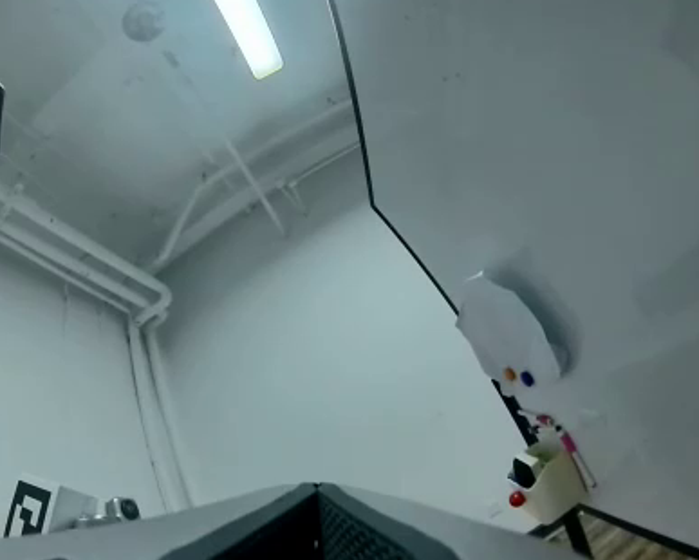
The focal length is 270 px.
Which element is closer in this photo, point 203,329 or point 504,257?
point 504,257

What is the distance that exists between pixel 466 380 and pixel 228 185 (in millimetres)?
2448

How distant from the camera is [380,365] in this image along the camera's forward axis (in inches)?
66.66

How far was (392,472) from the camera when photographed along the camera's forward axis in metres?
1.332

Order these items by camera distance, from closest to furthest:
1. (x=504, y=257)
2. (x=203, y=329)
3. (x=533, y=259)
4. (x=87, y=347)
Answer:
1. (x=533, y=259)
2. (x=504, y=257)
3. (x=87, y=347)
4. (x=203, y=329)

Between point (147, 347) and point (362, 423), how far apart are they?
1.836m

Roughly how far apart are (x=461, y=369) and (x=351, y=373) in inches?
27.65

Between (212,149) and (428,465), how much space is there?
2.804 m

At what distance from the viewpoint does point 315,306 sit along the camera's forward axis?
199.6 cm

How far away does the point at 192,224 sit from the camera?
2222 mm

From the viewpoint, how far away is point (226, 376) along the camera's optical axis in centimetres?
180.4

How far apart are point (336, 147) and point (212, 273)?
1587mm

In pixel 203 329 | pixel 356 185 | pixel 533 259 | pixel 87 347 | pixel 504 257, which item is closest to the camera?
pixel 533 259

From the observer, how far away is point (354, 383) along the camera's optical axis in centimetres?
165.4

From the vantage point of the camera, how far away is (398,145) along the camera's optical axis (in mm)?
510

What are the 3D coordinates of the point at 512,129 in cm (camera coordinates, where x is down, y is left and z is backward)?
(-16.5, -17.0, -27.0)

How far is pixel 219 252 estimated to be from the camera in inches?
97.61

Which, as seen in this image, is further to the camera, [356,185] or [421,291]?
[356,185]

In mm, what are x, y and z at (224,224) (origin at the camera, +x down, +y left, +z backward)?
(-602, 1238, -2657)

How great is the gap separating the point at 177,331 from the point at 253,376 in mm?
929

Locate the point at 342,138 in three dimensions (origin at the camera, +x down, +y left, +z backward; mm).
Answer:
(-1255, 42, -2406)

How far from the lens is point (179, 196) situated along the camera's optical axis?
2.213 m

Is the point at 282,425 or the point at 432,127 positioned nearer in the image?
the point at 432,127
